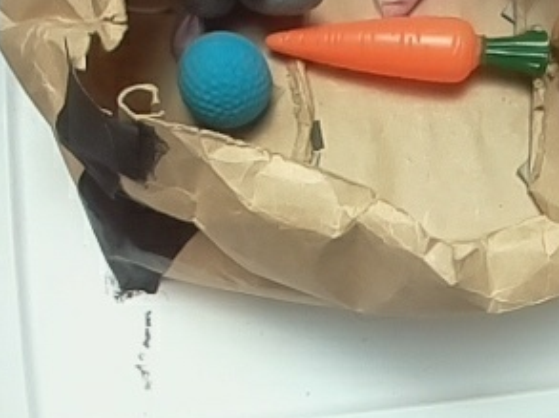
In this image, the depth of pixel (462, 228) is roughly 28.6 centimetres.
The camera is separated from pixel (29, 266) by 30.9 centimetres.
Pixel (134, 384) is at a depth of 29.1 centimetres.
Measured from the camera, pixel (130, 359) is 29.3 centimetres away.
